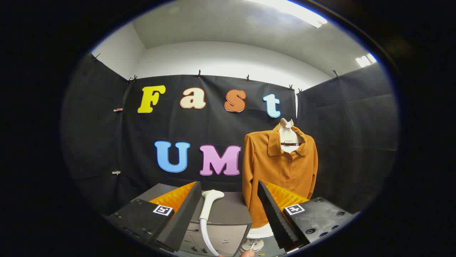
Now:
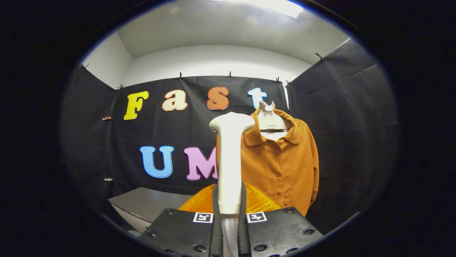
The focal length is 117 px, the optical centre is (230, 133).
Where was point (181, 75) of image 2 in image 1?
[200, 72]
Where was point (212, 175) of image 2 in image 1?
[223, 172]
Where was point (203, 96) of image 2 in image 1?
[221, 97]
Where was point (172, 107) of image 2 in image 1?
[190, 104]
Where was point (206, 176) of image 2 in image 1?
[218, 172]
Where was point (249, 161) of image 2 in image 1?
[268, 166]
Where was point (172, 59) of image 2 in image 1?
[191, 54]
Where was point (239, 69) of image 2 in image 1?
[257, 72]
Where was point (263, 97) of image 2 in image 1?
[276, 104]
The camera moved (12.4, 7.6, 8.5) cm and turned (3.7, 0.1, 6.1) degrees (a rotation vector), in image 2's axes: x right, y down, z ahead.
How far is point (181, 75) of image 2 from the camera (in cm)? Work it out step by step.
Match in image 1: (200, 72)
Lens distortion: too large to triangulate
Estimated depth ≈ 100.8 cm
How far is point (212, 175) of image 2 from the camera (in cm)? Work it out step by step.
Match in image 1: (223, 172)
Lens distortion: too large to triangulate
Estimated depth ≈ 87.1 cm
